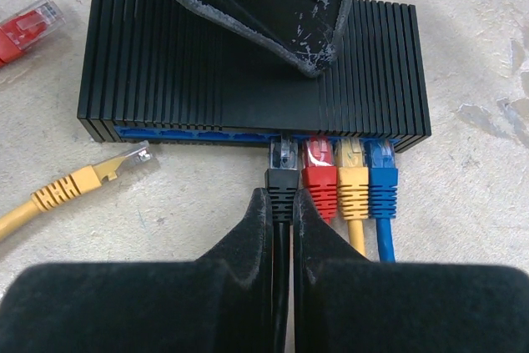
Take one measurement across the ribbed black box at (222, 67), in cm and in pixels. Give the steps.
Actual size ≈ 13.7 cm
Endpoints: (85, 50), (426, 93)
Apparent size = √((426 − 85)² + (93 − 50)²) = 344 px
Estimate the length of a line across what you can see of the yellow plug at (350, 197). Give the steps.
Actual size ≈ 1.2 cm
Endpoints: (339, 198), (367, 196)
Apparent size = √((367 − 339)² + (198 − 196)²) = 28 px
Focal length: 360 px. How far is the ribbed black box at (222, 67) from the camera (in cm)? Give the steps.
Depth = focal length × actual size / apparent size = 360 × 13.7 / 344 = 14.3 cm
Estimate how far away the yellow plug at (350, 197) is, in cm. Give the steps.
Depth = focal length × actual size / apparent size = 360 × 1.2 / 28 = 15.4 cm
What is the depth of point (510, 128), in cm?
20.0
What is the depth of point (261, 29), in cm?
11.7
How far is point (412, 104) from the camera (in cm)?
15.6
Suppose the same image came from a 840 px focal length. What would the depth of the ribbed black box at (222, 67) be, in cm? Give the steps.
Depth = focal length × actual size / apparent size = 840 × 13.7 / 344 = 33.5 cm
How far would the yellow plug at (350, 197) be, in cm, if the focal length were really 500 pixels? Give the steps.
Depth = focal length × actual size / apparent size = 500 × 1.2 / 28 = 21.4 cm
